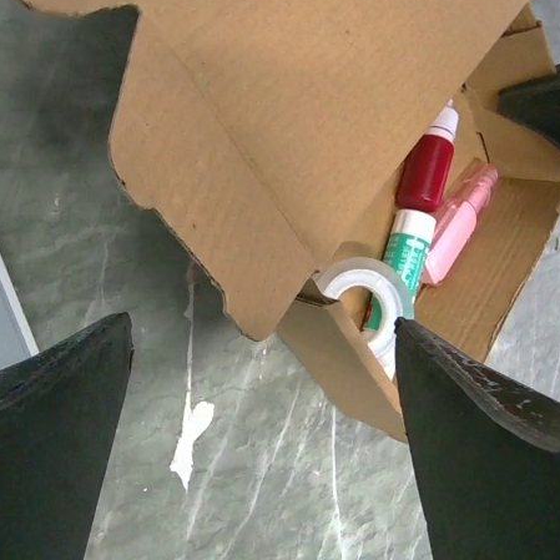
Horizontally speaking, is the pink bottle at (470, 195) between the tape roll and the left edge of the image?
no
Moving leftward in the image from the tape roll, is the gripper heading toward or away from the pink bottle at (470, 195)?
away from
